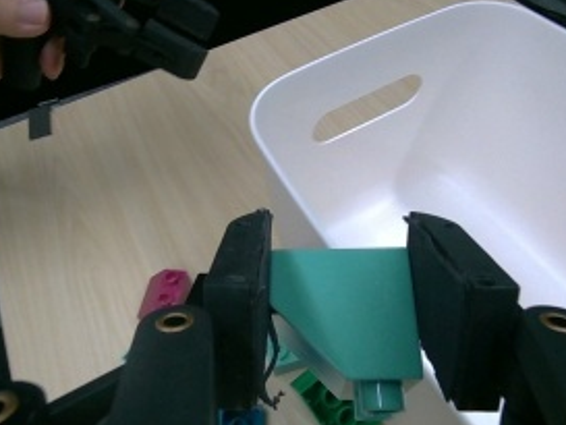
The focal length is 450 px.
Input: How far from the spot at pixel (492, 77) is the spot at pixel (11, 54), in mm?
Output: Best guess: 312 mm.
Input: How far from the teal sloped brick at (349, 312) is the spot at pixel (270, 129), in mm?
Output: Best guess: 161 mm.
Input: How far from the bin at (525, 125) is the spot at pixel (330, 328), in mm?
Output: Best guess: 255 mm.
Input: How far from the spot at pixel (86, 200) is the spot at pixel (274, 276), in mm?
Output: Best guess: 336 mm.
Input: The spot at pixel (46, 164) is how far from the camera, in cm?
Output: Depth: 42.0 cm.
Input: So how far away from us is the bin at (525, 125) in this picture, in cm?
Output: Roughly 28.4 cm.
